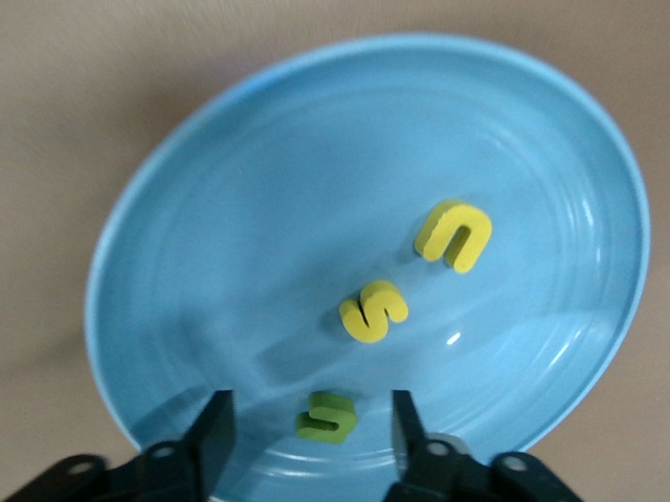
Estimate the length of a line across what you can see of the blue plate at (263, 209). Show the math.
Physical size ≈ 18.4 cm
Opposite edges: (91, 365), (639, 174)
Apparent size = √((639 − 91)² + (365 − 174)²) = 580 px
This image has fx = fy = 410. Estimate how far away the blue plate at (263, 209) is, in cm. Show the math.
Distance = focal length × physical size ÷ apparent size = 410 × 18.4 ÷ 580 = 13.0 cm
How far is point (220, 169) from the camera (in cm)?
12.4
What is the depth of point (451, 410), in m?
0.194
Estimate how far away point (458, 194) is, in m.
0.146
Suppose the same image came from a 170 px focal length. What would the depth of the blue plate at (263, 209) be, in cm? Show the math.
Distance = focal length × physical size ÷ apparent size = 170 × 18.4 ÷ 580 = 5.4 cm
